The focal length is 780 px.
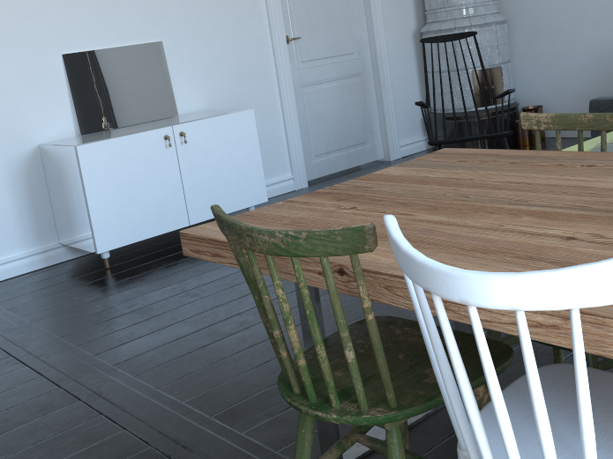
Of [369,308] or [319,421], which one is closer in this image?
[369,308]

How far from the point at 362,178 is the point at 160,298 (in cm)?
183

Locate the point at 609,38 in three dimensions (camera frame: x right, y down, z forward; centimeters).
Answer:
(233, -147, 585)

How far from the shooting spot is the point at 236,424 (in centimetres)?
246

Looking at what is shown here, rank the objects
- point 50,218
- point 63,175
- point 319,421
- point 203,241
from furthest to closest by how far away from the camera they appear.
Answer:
1. point 50,218
2. point 63,175
3. point 319,421
4. point 203,241

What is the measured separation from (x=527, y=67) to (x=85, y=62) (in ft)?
12.1

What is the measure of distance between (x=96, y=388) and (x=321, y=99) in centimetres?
367

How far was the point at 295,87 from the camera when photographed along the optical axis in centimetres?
588

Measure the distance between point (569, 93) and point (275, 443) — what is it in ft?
15.9

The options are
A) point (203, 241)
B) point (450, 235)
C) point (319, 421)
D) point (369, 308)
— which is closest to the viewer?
point (369, 308)

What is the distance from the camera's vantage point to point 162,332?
3339 mm

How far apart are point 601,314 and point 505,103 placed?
5539 mm

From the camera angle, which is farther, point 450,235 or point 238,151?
point 238,151

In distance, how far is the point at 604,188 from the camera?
5.71 feet

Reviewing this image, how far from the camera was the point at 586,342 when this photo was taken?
1.09 m

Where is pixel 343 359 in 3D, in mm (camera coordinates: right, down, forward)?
(81, 281, 1722)

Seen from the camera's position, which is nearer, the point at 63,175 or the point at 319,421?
the point at 319,421

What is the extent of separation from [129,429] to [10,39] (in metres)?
2.83

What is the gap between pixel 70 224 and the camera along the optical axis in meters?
4.55

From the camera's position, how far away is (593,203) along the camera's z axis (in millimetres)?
1635

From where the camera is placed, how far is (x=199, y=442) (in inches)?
93.3

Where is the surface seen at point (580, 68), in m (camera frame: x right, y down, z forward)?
(2.19, -1.29, 6.11)

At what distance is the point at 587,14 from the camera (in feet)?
19.5
